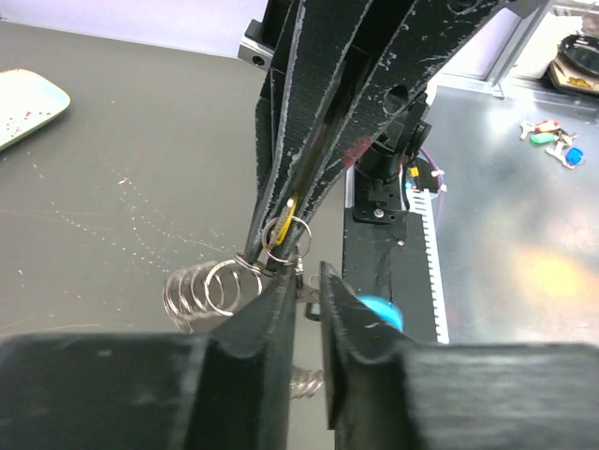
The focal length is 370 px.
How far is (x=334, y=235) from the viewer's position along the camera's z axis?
0.494m

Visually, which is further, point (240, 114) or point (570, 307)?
point (240, 114)

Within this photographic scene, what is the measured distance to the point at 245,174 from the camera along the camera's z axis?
0.535 meters

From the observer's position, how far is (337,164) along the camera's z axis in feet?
0.425

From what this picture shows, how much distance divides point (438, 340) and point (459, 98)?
48.6cm

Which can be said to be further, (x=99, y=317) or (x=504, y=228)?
(x=504, y=228)

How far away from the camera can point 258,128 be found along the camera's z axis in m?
0.169

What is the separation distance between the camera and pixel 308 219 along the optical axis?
13.9 centimetres

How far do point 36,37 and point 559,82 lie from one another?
3.265 ft

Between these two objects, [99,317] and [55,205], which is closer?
[99,317]

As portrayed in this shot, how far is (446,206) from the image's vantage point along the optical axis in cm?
54.4

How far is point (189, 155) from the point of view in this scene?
543mm

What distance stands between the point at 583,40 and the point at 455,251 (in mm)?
631

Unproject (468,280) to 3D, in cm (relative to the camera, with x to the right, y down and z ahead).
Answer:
(21.5, 7.2, 47.7)

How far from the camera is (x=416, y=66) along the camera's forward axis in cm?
11.1

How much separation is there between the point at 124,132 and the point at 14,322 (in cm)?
29.8

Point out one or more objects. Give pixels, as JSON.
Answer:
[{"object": "keyring", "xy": [201, 292]}]

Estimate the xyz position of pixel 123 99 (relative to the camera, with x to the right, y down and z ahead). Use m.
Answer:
(-0.296, -0.205, 0.591)
